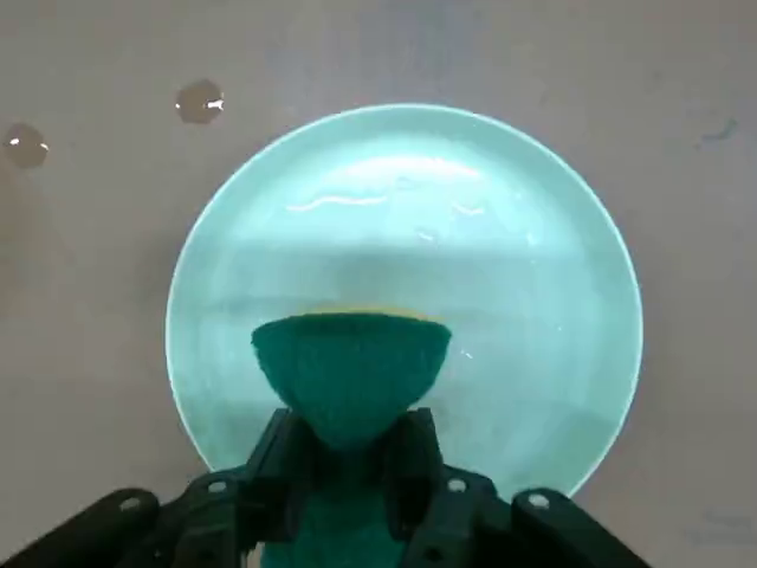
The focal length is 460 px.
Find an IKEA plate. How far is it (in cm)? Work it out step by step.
Position in the image: (532, 295)
Edges: (174, 272), (640, 317)
Size in the image = sqrt((640 - 174)^2 + (317 - 272)^2) = 468 px
True size: about 17.6 cm
Distance = focal length * true size / size in the image = 460 * 17.6 / 468 = 17.3 cm
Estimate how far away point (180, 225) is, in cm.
18.7
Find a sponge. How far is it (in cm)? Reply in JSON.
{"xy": [351, 380], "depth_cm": 12.7}
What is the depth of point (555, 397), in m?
0.192
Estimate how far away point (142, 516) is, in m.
0.091
